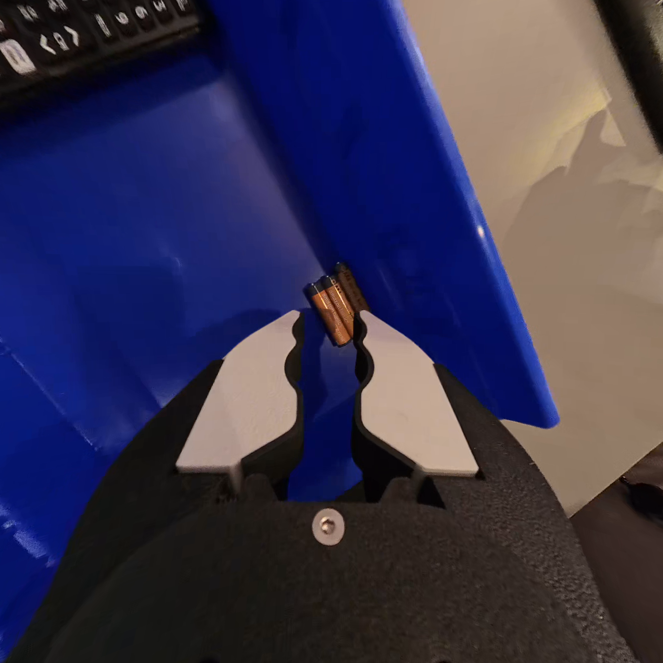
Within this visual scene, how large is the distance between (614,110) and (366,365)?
0.30 m

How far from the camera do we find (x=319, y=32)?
97mm

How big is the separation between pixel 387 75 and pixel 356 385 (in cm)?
15.8

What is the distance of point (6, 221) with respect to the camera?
0.451 feet

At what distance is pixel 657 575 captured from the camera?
258 millimetres

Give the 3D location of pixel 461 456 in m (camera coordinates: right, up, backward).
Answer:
(0.031, -0.030, -0.066)

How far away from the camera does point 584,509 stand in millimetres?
287

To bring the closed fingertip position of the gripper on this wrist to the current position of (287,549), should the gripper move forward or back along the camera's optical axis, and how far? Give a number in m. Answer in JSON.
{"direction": "back", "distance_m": 0.098}

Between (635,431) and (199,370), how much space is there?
0.39 meters

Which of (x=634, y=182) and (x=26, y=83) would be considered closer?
(x=26, y=83)

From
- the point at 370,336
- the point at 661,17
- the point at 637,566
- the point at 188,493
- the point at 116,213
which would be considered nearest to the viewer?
the point at 188,493

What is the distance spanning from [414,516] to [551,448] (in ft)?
0.89

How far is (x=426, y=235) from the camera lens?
107 mm

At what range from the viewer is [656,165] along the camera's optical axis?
0.759ft

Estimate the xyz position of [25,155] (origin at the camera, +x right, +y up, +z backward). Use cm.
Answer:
(-15.0, 8.6, -13.6)

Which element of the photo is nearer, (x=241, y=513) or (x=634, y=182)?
(x=241, y=513)

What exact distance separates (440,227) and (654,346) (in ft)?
1.00

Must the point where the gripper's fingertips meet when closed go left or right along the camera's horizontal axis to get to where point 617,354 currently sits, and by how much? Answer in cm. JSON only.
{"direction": "right", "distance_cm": 25.5}

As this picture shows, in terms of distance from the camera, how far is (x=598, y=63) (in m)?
0.21

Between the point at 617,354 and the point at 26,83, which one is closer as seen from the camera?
the point at 26,83

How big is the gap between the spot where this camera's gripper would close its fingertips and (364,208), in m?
0.05

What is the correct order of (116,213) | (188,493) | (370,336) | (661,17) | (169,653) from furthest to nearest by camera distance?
1. (661,17)
2. (116,213)
3. (370,336)
4. (188,493)
5. (169,653)

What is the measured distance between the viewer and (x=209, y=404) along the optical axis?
3.04 inches

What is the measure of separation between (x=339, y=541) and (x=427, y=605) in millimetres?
15

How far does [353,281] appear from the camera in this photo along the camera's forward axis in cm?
17.1

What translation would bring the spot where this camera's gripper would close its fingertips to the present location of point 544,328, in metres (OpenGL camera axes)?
(0.174, -0.005, -0.082)

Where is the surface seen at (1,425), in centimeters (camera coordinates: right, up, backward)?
(-14.8, -4.2, -12.4)
